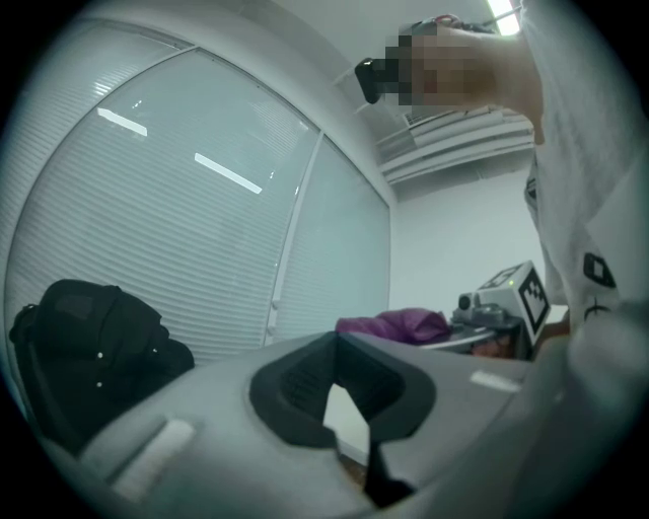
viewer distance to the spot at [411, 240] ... 158.3 cm
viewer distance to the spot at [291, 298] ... 68.8 cm
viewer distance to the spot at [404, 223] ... 172.8 cm
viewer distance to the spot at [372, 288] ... 119.0 cm
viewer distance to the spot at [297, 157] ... 79.6 cm
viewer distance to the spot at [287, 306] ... 66.5 cm
